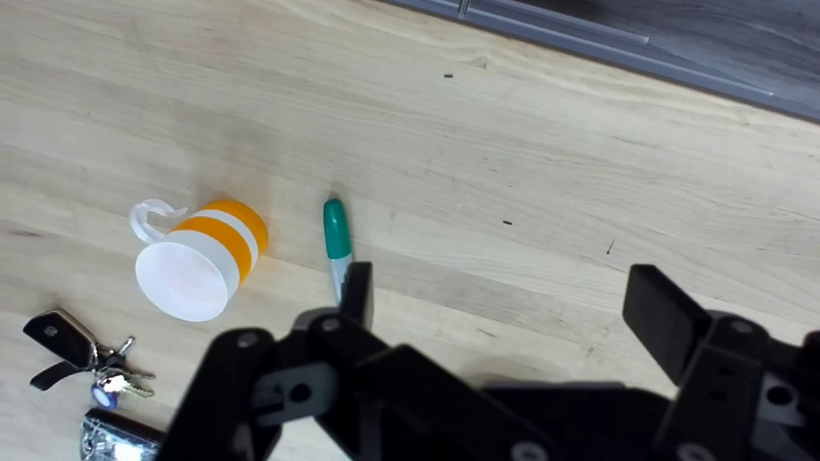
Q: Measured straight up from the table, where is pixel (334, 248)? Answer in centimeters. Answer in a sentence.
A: Its height is 2.1 centimeters.
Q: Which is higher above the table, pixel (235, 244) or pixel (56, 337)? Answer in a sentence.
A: It's pixel (235, 244).
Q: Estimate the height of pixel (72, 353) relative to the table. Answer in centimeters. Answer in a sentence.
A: Its height is 2.1 centimeters.
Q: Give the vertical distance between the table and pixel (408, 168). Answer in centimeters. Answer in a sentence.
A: It's 0.0 centimeters up.
